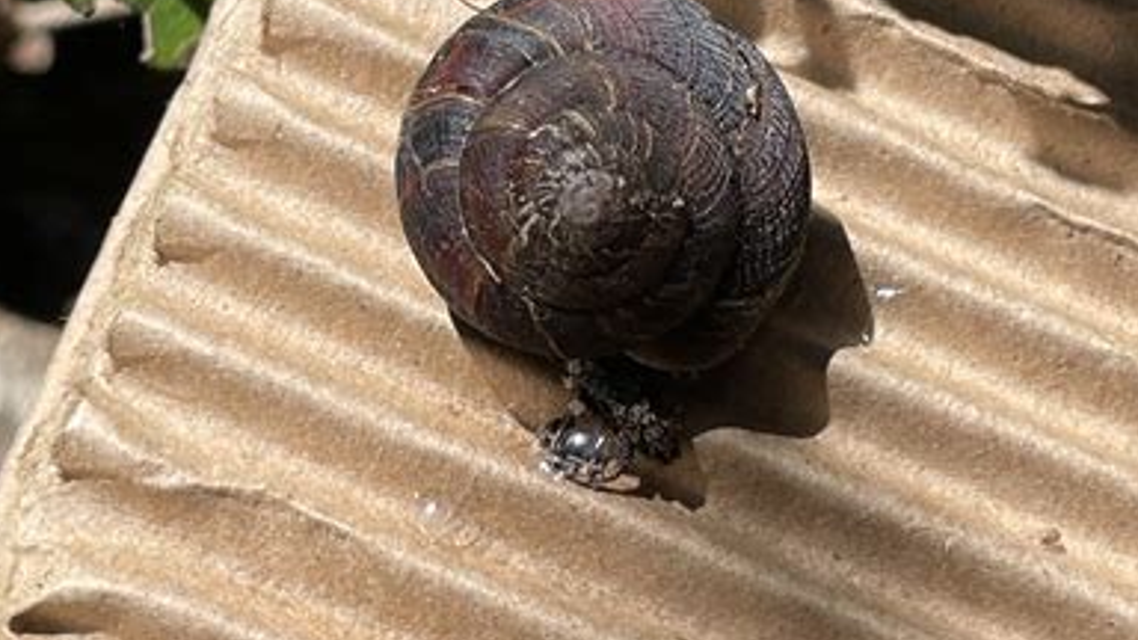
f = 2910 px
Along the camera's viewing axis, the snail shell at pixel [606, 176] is 0.17 metres out.
